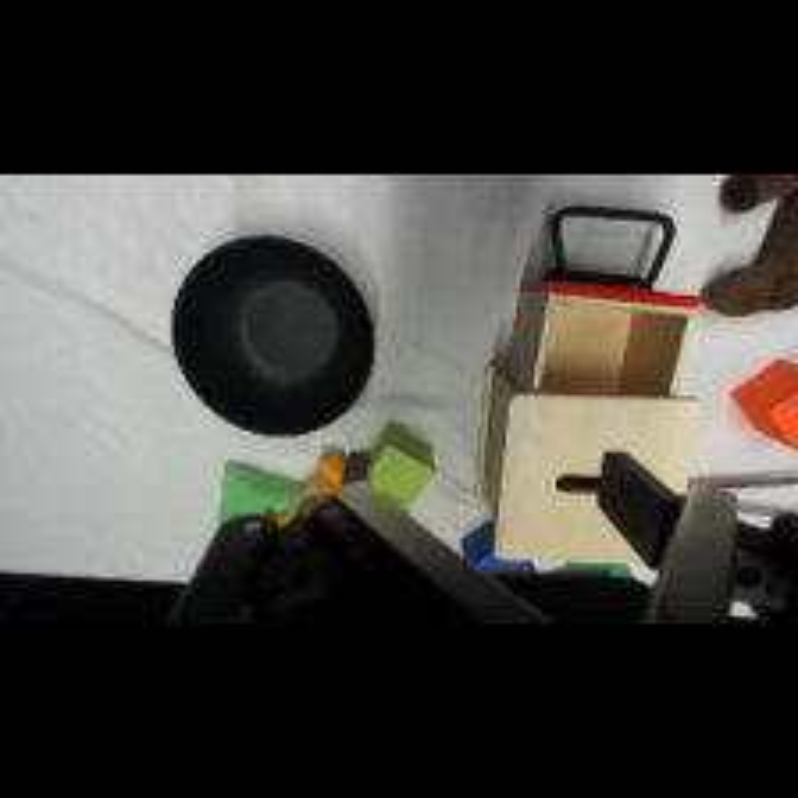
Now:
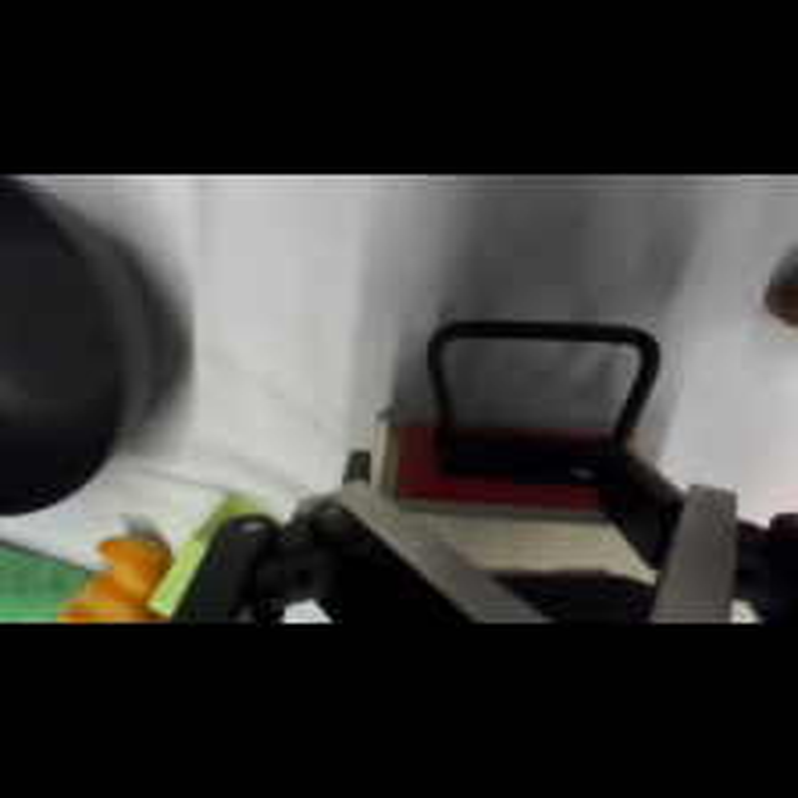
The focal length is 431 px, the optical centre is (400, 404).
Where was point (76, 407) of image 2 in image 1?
[304, 378]
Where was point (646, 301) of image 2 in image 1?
hidden
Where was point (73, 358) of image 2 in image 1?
[304, 349]
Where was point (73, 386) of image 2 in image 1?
[302, 366]
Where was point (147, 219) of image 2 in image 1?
[356, 270]
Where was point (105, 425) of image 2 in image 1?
[328, 387]
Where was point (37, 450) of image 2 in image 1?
[287, 404]
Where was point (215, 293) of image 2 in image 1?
[391, 309]
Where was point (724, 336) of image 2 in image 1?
hidden
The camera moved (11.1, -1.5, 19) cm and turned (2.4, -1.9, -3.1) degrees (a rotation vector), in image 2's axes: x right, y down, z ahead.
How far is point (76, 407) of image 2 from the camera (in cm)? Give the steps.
Same point in image 1: (304, 378)
Lens distortion: small
Corrected for the turn = (304, 378) rotated by (-2.4, 1.9, 3.1) degrees = (320, 391)
Shift in x = 320 − 76 = 244 px
Pixels from centre = 320 − 400 = -80 px
Depth = (focal length × move right − pixels from centre × move ahead) / shift = (431 × 11.1 − (-80) × 19) / 244 = (4784.1 − (-1520)) / 244 = 6304.1 / 244 = 25.8 cm
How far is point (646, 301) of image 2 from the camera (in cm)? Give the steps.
Same point in image 1: hidden, so can't triangulate
Estimated depth ≈ 22.6 cm
